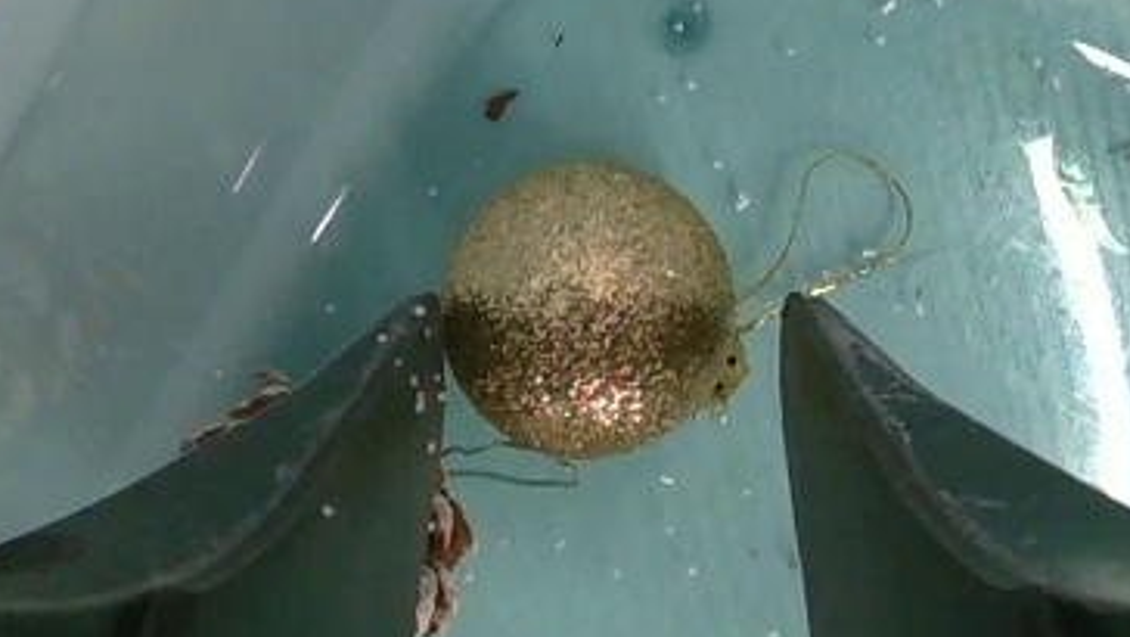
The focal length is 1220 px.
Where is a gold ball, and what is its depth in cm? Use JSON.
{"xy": [591, 312], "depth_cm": 13.8}
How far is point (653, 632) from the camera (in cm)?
18.7
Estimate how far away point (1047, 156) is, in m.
0.178
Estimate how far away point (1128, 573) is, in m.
0.068
